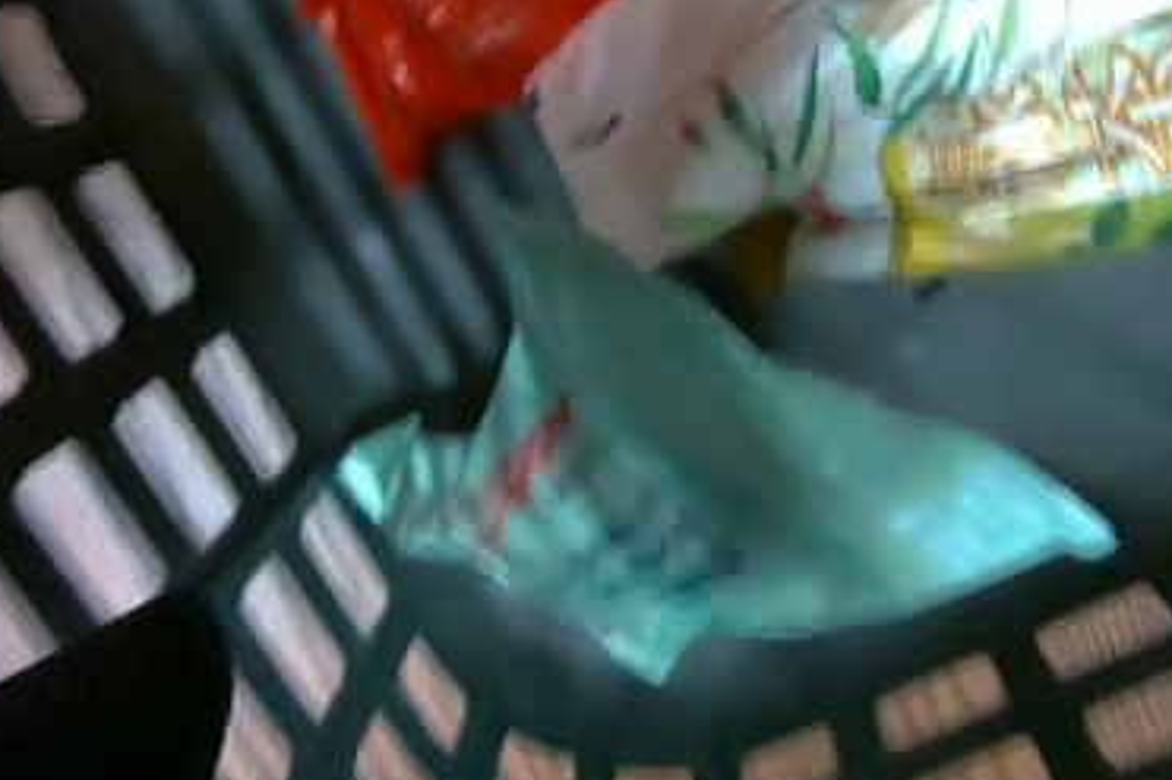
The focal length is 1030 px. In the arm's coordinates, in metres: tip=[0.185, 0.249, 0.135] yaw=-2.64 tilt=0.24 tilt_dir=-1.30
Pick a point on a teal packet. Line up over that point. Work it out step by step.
Teal packet: at (687, 491)
Where the gripper would land: (691, 488)
Error right in the picture ~ 0.000 m
Error up in the picture ~ -0.001 m
Picture right, in the arm's axes = (cos(yaw), sin(yaw)) = (cos(-2.64), sin(-2.64)) = (-0.877, -0.481)
Picture up, in the arm's axes = (-sin(yaw), cos(yaw)) = (0.481, -0.877)
Move = error right * picture right + error up * picture up = 0.000 * (-0.877, -0.481) + (-0.001) * (0.481, -0.877) = (0.000, 0.001) m
New position = tip + move = (0.185, 0.249) + (0.000, 0.001) = (0.185, 0.250) m
Distance to move = sqrt(0.000**2 + 0.001**2) = 0.001 m
Already lined up (within 0.02 m)? 0.001 < 0.02, so yes
